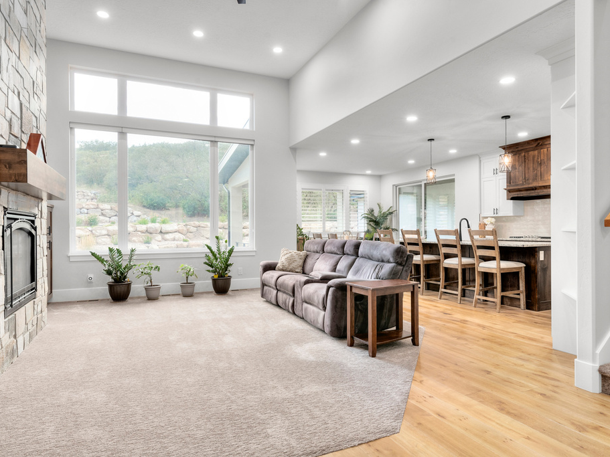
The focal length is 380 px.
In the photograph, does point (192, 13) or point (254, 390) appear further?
point (192, 13)

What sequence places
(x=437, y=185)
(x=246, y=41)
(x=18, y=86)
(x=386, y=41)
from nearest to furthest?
(x=18, y=86) < (x=386, y=41) < (x=246, y=41) < (x=437, y=185)

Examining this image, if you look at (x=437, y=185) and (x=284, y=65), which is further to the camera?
(x=437, y=185)

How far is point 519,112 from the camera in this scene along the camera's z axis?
5.05 m

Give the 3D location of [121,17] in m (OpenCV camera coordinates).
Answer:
(-2.38, -2.73, 4.87)

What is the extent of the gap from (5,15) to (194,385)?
3.01 m

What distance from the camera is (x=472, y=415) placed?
2.02 metres

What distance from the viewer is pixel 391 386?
240cm

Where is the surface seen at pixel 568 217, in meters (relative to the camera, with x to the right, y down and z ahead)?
(2.16, -0.09, 3.06)

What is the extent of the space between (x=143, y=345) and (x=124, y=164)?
356 cm

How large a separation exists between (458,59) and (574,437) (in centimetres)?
298

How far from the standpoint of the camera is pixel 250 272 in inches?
264

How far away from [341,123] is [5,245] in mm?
4121

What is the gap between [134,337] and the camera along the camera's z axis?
11.8ft

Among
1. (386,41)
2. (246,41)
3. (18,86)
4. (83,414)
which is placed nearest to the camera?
(83,414)

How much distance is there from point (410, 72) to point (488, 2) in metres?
0.96

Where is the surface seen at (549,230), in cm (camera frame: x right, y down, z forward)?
(439, 4, 671)

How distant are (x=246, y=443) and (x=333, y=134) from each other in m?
5.01

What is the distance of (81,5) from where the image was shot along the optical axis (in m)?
4.60

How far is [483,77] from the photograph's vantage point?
12.6 ft

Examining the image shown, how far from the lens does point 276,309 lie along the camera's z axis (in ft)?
15.8

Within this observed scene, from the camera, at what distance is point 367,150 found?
7434mm

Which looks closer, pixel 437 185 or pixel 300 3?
pixel 300 3
